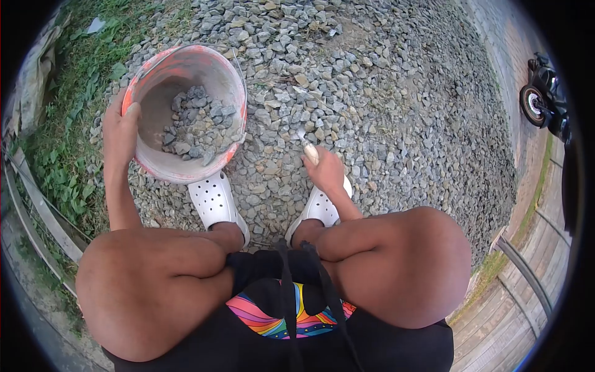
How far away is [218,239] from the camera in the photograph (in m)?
0.350

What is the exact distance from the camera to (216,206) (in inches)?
17.37

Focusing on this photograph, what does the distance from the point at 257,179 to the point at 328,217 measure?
21.2 centimetres

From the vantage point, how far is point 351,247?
20.2cm

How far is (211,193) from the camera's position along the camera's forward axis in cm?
44.0

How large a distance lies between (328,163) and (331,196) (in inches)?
3.03

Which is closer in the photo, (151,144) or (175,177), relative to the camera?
(175,177)

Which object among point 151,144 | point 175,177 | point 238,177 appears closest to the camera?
point 175,177

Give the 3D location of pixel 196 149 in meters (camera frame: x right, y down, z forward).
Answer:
(-0.184, -0.079, 0.351)

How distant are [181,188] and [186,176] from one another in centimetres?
22.3

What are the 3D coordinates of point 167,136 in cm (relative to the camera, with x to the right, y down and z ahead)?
(-27.7, -12.0, 36.6)

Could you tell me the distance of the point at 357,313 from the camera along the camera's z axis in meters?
0.141

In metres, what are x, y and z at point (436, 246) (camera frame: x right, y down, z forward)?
(0.123, 0.048, 0.116)

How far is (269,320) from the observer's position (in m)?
0.160

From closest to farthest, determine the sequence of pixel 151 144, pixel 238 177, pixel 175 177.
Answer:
1. pixel 175 177
2. pixel 151 144
3. pixel 238 177

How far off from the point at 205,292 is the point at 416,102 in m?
0.728

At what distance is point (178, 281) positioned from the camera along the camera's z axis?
14.1 cm

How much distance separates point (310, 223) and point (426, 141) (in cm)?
48.4

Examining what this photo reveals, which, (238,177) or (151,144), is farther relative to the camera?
(238,177)

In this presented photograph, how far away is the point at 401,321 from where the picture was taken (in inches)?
4.52

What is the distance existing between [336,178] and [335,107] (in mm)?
191

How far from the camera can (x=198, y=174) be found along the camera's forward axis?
31.9 centimetres
